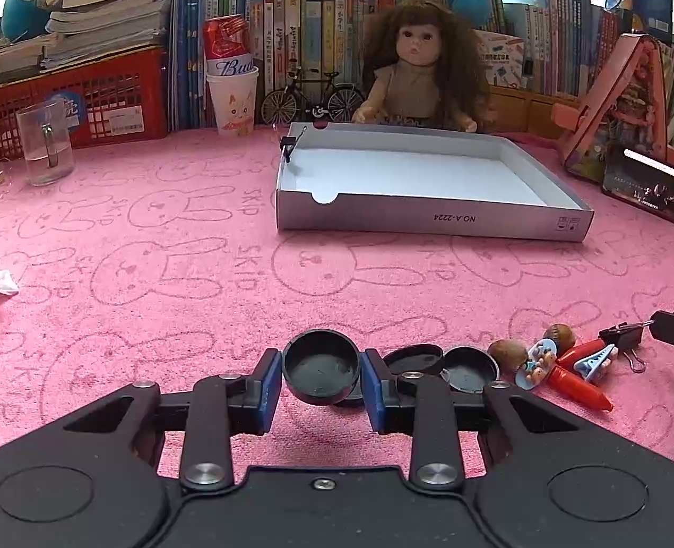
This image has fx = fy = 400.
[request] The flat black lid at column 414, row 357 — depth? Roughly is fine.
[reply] 21cm
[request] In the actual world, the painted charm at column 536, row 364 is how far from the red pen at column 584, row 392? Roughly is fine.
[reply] 4cm
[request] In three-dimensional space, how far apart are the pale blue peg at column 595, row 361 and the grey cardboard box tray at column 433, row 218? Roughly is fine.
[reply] 17cm
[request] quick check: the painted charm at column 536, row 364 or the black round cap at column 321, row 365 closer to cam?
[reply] the black round cap
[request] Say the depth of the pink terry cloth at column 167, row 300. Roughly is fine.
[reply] 25cm
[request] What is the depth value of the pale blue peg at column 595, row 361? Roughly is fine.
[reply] 20cm
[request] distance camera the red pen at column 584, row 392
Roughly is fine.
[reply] 19cm
